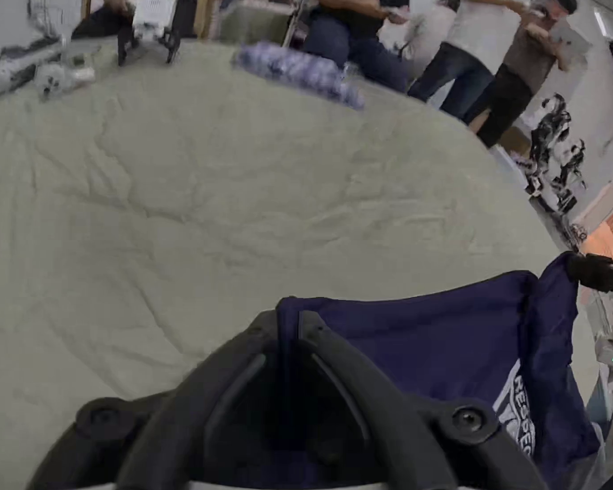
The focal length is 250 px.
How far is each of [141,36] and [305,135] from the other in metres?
0.48

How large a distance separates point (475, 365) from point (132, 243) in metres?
0.38

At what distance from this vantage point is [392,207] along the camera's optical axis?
0.36 meters

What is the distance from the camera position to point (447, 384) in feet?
0.67

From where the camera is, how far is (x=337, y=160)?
14.99 inches

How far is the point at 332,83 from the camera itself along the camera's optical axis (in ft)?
1.76

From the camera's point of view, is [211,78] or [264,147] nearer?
[264,147]

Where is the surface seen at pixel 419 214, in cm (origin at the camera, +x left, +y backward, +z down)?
(-17.9, -37.4, -4.4)

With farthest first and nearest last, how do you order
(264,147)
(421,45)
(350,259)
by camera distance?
(421,45) > (264,147) > (350,259)

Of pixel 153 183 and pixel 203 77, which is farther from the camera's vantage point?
pixel 203 77

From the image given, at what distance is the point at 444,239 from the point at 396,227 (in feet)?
0.32

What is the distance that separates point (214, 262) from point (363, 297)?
0.496 ft

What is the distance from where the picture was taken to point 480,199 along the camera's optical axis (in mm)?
501

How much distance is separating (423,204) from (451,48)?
125.2 centimetres

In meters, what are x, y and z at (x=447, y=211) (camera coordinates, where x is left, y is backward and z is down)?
(-0.257, -0.412, -0.053)

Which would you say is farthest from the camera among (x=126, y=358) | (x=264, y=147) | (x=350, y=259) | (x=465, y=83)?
(x=465, y=83)

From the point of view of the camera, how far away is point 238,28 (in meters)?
1.54

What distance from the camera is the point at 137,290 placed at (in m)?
0.18

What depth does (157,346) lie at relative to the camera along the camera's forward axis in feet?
0.54

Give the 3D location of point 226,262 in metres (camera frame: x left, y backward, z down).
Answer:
(0.074, -0.226, 0.017)

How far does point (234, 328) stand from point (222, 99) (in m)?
0.39

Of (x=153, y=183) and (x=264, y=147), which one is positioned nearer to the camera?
(x=153, y=183)

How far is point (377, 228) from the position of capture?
12.65 inches
